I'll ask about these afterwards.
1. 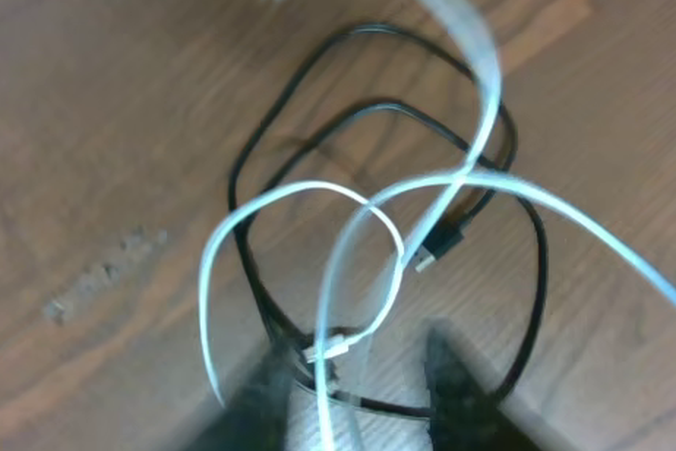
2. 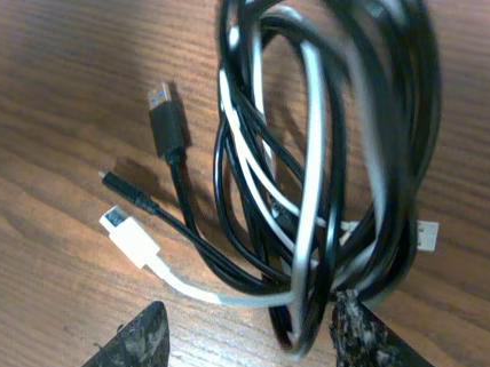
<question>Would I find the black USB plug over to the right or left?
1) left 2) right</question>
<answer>1</answer>
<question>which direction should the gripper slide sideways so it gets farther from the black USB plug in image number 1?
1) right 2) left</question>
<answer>2</answer>
